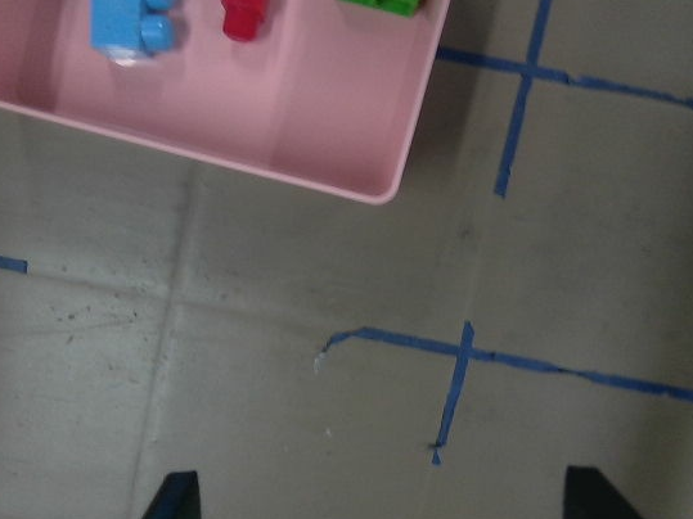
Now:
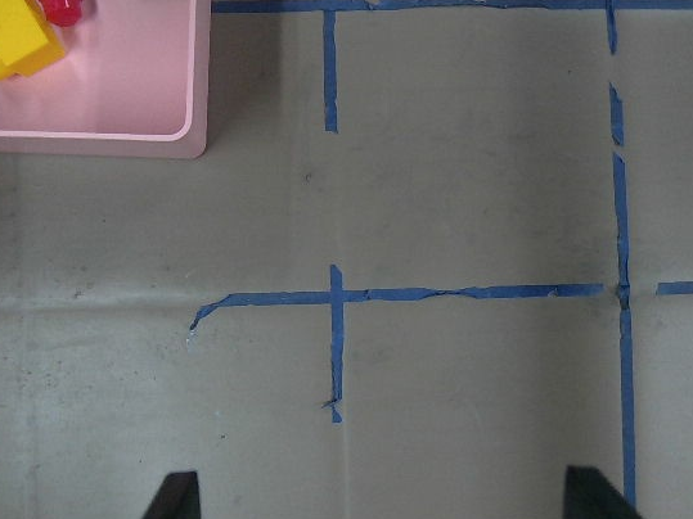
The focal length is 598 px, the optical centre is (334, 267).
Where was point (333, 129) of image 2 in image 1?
[501, 193]
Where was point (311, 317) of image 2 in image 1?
[435, 365]
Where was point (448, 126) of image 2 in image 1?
[612, 214]
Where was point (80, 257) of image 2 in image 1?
[233, 262]
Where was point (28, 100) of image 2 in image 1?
[215, 99]
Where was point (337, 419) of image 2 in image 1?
[436, 461]
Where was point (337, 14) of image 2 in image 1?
[534, 81]
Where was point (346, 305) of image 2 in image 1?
[471, 361]
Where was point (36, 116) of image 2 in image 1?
[219, 116]
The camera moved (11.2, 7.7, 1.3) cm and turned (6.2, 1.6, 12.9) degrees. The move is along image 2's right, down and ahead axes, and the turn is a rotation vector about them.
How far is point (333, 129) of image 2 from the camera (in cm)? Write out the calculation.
In image 1: (501, 193)
Lens distortion: small
Without the rotation = (501, 193) rotated by (-6.2, -1.6, -12.9) degrees = (468, 225)
Parallax in x = 468 - 333 = 135 px
Pixels from centre = 468 - 334 = 134 px
Depth = (focal length × move right - pixels from centre × move ahead) / parallax = (598 × 11.2 - 134 × 1.3) / 135 = (6697.6 - 174.2) / 135 = 6523.4 / 135 = 48.3 cm
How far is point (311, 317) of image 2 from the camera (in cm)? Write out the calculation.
In image 1: (435, 365)
Lens distortion: small
Without the rotation = (435, 365) rotated by (-6.2, -1.6, -12.9) degrees = (447, 408)
Parallax in x = 447 - 311 = 136 px
Pixels from centre = 447 - 334 = 113 px
Depth = (focal length × move right - pixels from centre × move ahead) / parallax = (598 × 11.2 - 113 × 1.3) / 136 = (6697.6 - 146.9) / 136 = 6550.7 / 136 = 48.2 cm
